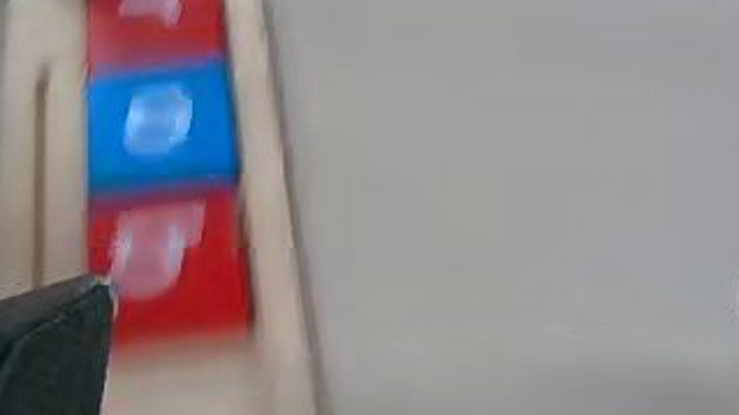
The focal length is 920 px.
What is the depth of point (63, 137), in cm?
20.3
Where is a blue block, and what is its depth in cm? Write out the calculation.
Position in the image: (161, 128)
Edges: (88, 134), (233, 119)
Size in the image = √((233 − 88)² + (134 − 119)²) = 146 px
Actual size ≈ 3.1 cm
Depth = focal length × actual size ÷ size in the image = 920 × 3.1 ÷ 146 = 19.5 cm
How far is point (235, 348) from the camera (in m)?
0.18
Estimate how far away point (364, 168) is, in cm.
20.5
